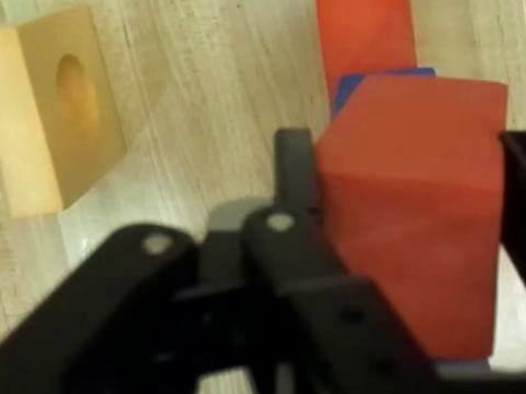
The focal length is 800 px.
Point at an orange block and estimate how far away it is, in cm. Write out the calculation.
Pixel: (33, 139)
Opposite edges: (29, 21), (74, 202)
Apparent span = sqrt((74 - 29)^2 + (202 - 21)^2) = 187 px
Actual span ≈ 7.4 cm
Depth = focal length * actual span / apparent span = 800 * 7.4 / 187 = 31.7 cm
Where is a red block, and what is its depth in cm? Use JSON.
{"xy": [413, 236], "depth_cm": 15.7}
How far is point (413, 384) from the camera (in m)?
0.083
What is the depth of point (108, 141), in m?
0.363
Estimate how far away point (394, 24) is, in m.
0.310
